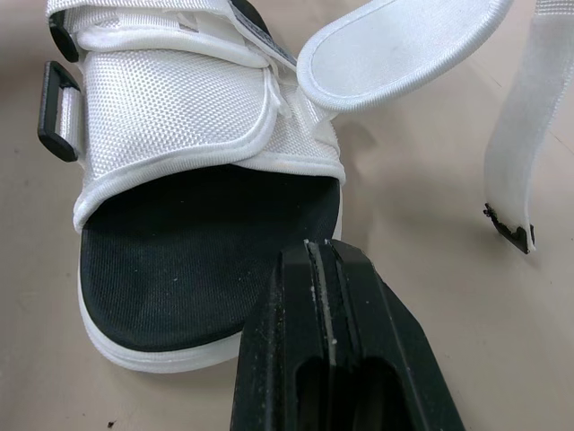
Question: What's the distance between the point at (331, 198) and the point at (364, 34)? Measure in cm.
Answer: ~6.4 centimetres

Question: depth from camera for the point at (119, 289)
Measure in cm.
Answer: ~10.0 centimetres

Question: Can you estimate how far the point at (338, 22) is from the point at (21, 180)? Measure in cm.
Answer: ~15.0 centimetres

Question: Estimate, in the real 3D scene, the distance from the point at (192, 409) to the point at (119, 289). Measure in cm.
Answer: ~3.9 centimetres

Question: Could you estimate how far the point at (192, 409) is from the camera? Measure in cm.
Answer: ~9.4 centimetres

